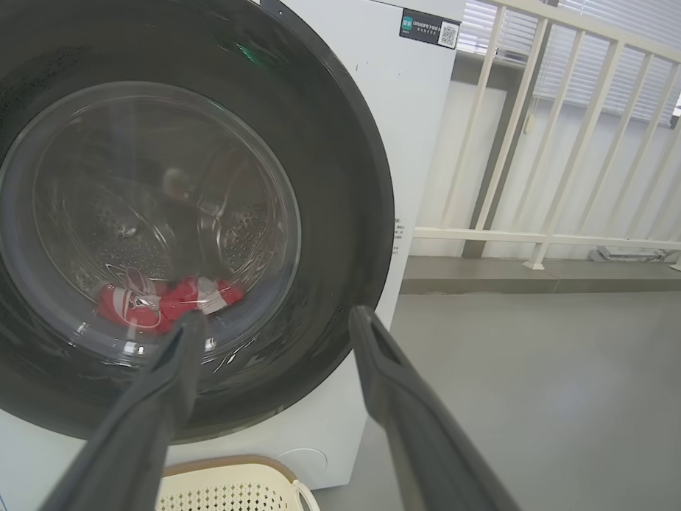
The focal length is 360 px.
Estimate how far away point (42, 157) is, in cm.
35.1
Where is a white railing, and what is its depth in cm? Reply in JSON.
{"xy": [674, 231], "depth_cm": 199.0}
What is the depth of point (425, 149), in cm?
40.9
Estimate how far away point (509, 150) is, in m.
1.63
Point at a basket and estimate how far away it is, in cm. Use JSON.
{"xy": [229, 492], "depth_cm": 54.9}
